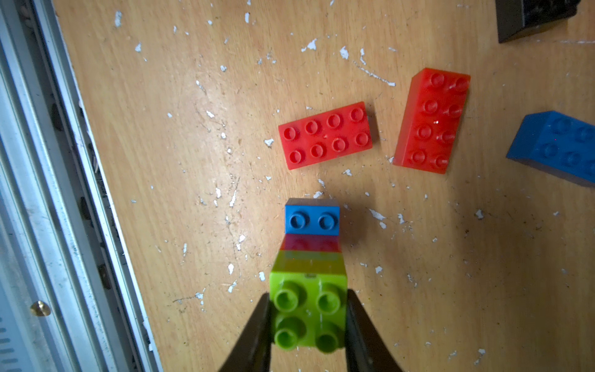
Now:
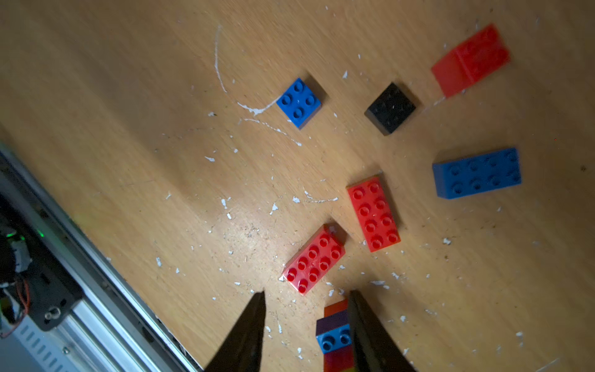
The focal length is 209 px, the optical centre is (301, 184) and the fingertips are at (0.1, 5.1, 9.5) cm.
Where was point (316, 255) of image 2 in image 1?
[336, 126]
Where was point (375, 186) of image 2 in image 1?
[462, 87]
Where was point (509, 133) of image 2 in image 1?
out of view
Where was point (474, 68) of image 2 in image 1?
out of view
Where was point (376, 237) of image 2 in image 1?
[421, 151]
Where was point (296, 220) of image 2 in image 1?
[329, 80]
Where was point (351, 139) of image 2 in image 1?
[458, 18]
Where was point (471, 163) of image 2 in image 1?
[584, 131]
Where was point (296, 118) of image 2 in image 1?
out of view
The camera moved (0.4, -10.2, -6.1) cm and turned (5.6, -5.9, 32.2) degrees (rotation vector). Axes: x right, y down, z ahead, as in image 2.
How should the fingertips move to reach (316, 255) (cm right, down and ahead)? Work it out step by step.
Match in image 1: (336, 126)
Lens distortion: small
With the camera's turn undone = (336, 126) rotated by (-5.6, 5.9, -32.2) degrees = (326, 130)
Shift in y = 130 - 255 = -125 px
Pixels from centre = 130 - 184 = -54 px
Depth = (focal length * move down - pixels from centre * move ahead) / shift = (209 * (-10.2) - (-54) * (-6.1)) / (-125) = (-2131.8 - 329.4) / (-125) = -2461.2 / (-125) = 19.7 cm
Right of the camera ≈ 1.4 cm
Down from the camera ≈ 6.2 cm
Offset = (right, down, depth) - fingertips = (1.4, 6.2, 19.7) - (0.1, 5.1, 9.5) = (1.3, 1.1, 10.2) cm
Between the fingers? no
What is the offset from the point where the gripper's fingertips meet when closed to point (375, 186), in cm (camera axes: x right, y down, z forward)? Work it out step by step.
Match in image 1: (462, 87)
Lens distortion: small
With the camera's turn undone = (462, 87) rotated by (-5.6, 5.9, -32.2) degrees = (412, 28)
Shift in y = 28 - 186 = -158 px
Pixels from centre = 28 - 184 = -156 px
Depth = (focal length * move down - pixels from centre * move ahead) / shift = (209 * (-10.2) - (-156) * (-6.1)) / (-158) = (-2131.8 - 951.6) / (-158) = -3083.4 / (-158) = 19.5 cm
Right of the camera = (x - centre x) * depth / focal length = (375 - 301) * 19.5 / 209 = 6.9 cm
Down from the camera = (y - centre y) * depth / focal length = (186 - 184) * 19.5 / 209 = 0.2 cm
Offset = (right, down, depth) - fingertips = (6.9, 0.2, 19.5) - (0.1, 5.1, 9.5) = (6.8, -4.9, 10.0) cm
Between the fingers? no
